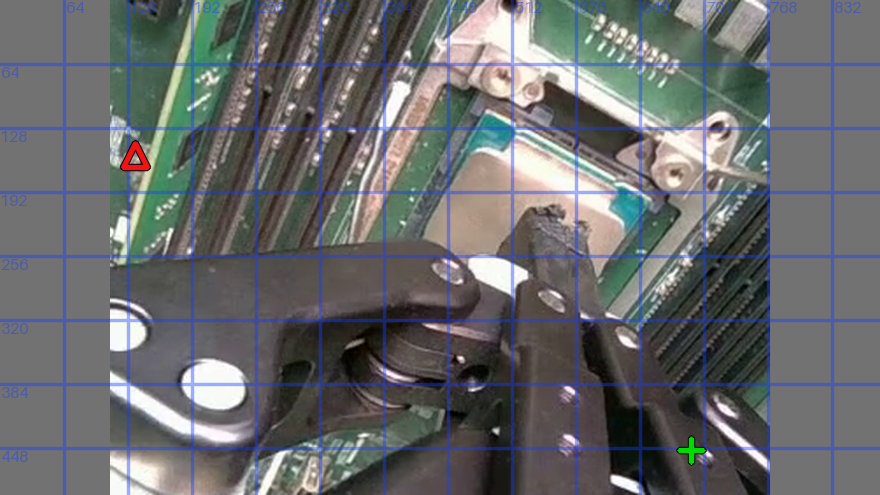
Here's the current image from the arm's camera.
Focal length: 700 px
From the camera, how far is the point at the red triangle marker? 17.8 cm
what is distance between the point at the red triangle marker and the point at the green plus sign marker 14.8 cm
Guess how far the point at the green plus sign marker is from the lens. 9.3 cm
